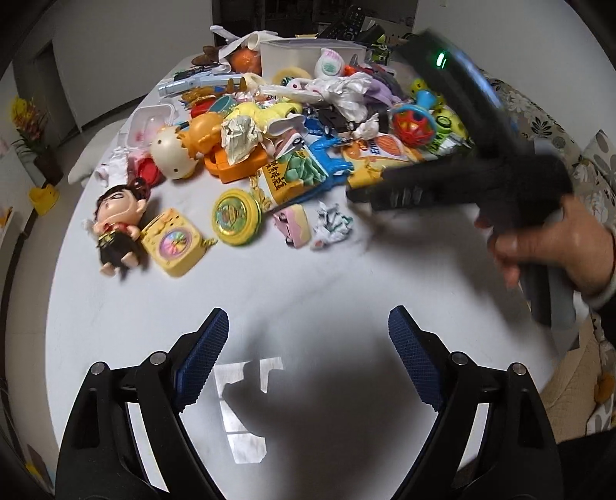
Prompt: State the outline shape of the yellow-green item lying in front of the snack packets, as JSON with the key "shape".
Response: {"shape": "round"}

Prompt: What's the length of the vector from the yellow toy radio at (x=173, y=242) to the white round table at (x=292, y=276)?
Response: 10.5 centimeters

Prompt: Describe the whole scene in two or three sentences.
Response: A white table holds a cluttered pile of colorful toys, snack packets and crumpled paper, with clear space in front of it. Two dark gripper fingers are at the bottom of the view, and on the right a hand holds another dark gripper-like device over the table. Pale walls, a patterned sofa and a potted plant with yellow flowers are visible around the table.

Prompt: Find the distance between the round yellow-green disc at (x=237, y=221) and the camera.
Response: 18.7 centimeters

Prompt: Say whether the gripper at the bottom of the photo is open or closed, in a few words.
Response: It is open.

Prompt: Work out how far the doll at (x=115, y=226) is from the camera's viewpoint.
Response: 15.4 centimeters

